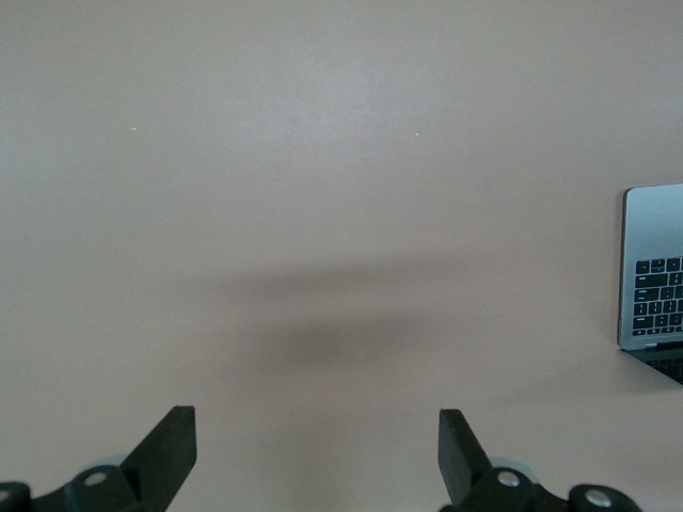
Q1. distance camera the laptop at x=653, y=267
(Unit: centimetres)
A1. 51.6

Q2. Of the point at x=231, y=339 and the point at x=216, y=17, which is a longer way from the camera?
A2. point at x=231, y=339

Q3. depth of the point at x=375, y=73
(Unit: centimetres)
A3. 47.2

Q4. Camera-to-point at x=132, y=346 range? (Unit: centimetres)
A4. 52.9

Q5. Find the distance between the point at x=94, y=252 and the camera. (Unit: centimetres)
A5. 50.5

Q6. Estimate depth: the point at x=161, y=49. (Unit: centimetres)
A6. 46.2

